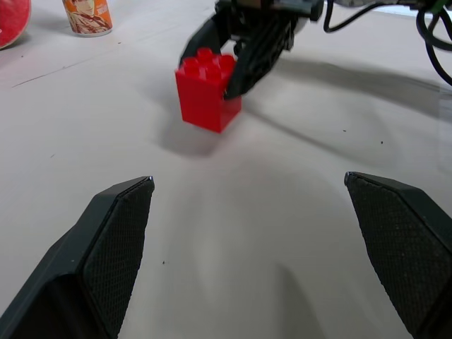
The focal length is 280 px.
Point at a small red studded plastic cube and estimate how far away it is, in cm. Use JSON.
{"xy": [203, 75], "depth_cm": 16.6}
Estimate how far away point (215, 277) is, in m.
0.130
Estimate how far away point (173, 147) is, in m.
0.200
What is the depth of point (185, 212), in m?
0.157
